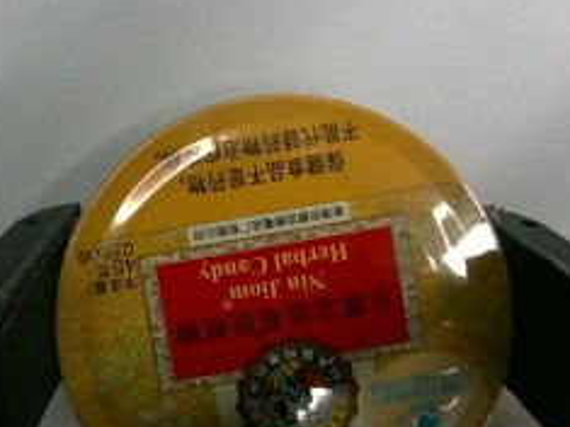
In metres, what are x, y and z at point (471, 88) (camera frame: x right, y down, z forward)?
(0.036, -0.025, 0.107)

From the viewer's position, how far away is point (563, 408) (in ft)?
0.25

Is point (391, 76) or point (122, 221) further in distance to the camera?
point (391, 76)

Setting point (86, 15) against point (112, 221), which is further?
point (86, 15)

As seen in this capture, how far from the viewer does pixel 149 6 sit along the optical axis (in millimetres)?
99

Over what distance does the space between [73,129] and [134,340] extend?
0.05m

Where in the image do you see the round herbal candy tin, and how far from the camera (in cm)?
(282, 299), 7.1 cm

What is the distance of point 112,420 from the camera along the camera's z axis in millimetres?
69

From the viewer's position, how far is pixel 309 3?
102 millimetres

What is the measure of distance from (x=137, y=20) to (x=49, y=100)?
0.076 ft

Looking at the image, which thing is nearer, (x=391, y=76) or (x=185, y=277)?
(x=185, y=277)

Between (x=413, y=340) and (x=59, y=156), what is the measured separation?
7.2cm

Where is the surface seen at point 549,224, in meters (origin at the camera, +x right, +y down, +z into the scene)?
(0.052, 0.002, 0.110)

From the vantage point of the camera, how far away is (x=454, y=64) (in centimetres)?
10.6

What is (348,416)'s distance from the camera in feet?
0.24

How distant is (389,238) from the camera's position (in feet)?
0.23

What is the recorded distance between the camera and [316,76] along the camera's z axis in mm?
103
